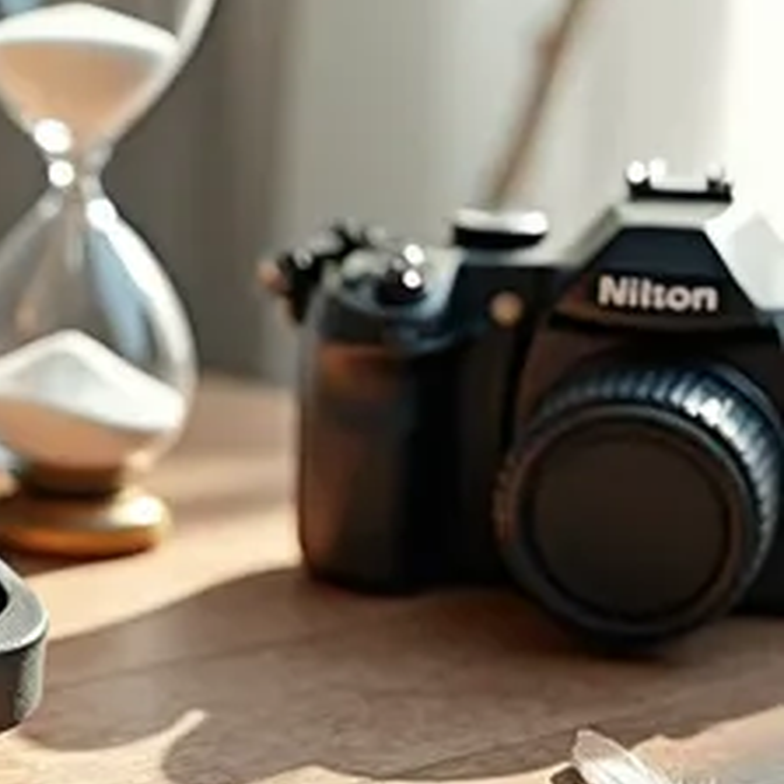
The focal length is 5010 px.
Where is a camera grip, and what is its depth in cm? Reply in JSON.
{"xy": [369, 463], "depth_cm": 88.7}
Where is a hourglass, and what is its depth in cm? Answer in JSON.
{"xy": [75, 78], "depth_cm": 91.7}
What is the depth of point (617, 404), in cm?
84.1
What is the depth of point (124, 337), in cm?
93.9
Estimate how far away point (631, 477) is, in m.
0.841
